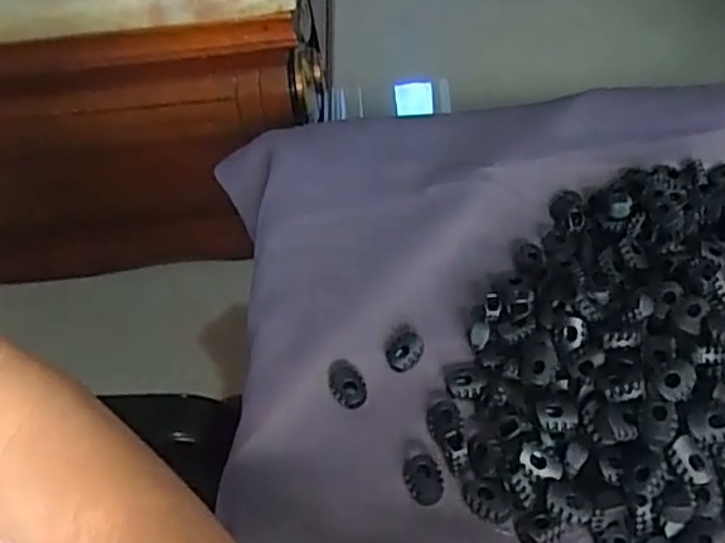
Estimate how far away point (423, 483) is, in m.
0.337
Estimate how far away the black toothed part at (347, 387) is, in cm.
38.2
